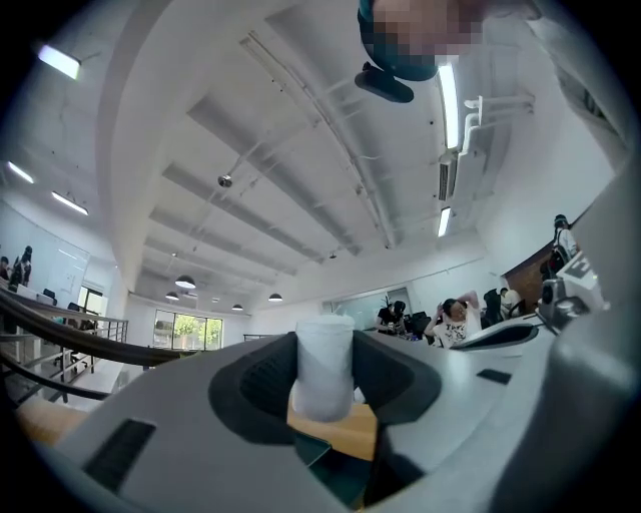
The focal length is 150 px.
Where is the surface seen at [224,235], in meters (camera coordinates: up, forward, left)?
(0.567, 3.763, 2.655)

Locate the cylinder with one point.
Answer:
(324, 367)

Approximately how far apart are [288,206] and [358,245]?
8.889 feet

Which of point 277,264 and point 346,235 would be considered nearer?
point 346,235

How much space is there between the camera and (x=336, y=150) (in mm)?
1867

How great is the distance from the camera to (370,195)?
255.9cm

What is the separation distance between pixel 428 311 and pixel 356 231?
118.68 inches

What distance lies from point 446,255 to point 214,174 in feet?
18.879

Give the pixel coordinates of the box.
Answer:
[335,471]

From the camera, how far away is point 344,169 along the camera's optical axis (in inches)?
84.64

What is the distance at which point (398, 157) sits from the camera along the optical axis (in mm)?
2032

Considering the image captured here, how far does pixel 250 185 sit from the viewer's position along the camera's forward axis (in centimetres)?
203.2

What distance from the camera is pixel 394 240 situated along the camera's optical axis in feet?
13.651

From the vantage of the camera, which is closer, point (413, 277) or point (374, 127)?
point (374, 127)

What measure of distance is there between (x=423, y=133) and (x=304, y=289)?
565.4cm

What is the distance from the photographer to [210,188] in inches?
95.71

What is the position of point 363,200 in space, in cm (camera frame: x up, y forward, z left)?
(105.8, 272.5, -80.3)

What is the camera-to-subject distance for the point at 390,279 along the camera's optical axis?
430.8cm

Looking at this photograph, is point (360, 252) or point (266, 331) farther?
point (266, 331)
